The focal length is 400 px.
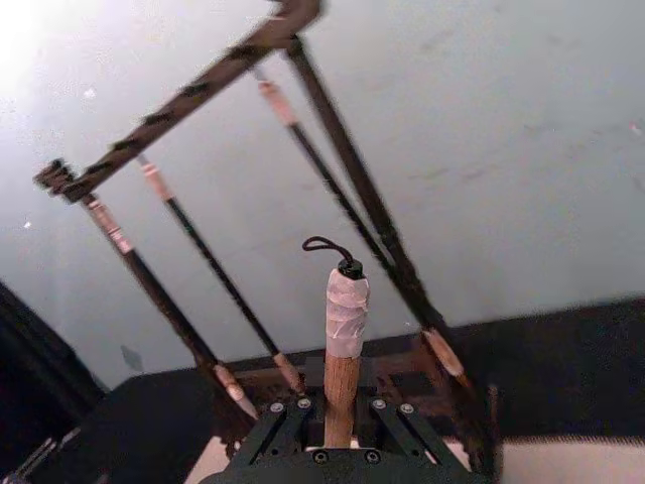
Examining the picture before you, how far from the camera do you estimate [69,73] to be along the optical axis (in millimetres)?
487

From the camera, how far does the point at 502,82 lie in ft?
1.046

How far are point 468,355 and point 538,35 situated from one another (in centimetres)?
29.5

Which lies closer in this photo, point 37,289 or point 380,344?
point 380,344

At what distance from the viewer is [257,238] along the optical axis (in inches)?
20.21

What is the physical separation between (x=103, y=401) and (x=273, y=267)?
0.590 meters

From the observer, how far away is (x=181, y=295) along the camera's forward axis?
25.39 inches

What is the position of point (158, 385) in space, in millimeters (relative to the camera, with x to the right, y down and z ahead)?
(-310, 275, 756)

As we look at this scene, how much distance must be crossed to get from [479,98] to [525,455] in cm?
28.2

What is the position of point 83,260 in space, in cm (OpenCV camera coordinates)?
(-42.3, 3.2, 70.3)

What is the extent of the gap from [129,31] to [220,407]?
1.350 feet

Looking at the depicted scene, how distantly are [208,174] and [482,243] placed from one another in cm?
32.6

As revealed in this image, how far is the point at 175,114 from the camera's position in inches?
10.10

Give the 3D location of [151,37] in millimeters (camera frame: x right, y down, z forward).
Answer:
(-179, -218, 418)

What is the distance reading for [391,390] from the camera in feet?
1.035

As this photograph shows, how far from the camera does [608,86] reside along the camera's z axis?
29.5 centimetres

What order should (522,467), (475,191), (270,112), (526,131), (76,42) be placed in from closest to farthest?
(522,467)
(526,131)
(475,191)
(270,112)
(76,42)

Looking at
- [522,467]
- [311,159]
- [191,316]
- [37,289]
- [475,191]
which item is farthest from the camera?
[37,289]

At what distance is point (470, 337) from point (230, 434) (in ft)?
0.903

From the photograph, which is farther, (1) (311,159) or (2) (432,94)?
(2) (432,94)

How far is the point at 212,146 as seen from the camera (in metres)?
0.462

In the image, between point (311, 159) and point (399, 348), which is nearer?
point (311, 159)

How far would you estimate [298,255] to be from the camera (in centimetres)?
50.2
